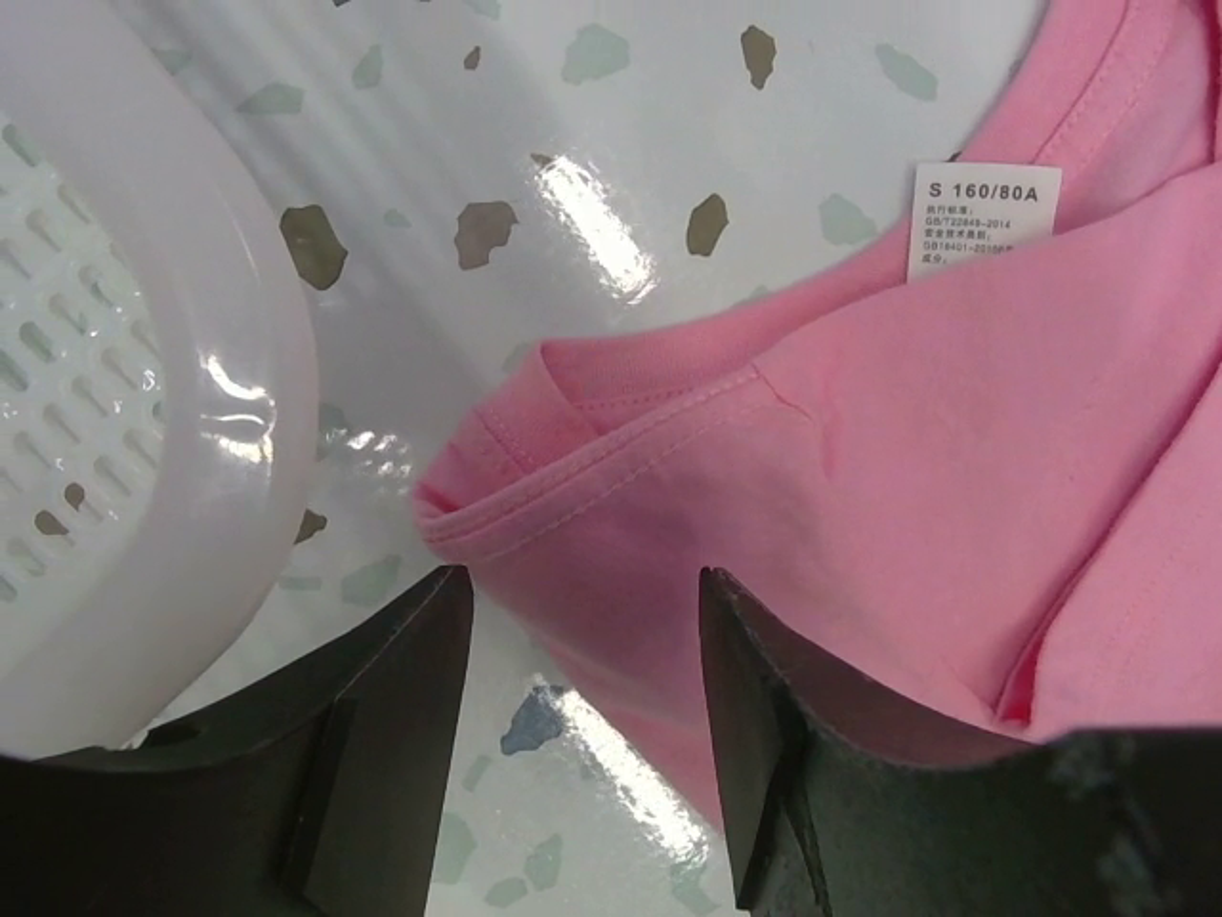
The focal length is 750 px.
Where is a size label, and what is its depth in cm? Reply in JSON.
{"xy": [974, 209], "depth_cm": 16.5}
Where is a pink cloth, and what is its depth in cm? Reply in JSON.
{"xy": [957, 469], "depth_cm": 16.6}
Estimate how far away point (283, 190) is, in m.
0.17
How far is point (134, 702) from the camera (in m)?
0.17
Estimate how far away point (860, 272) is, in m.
0.17
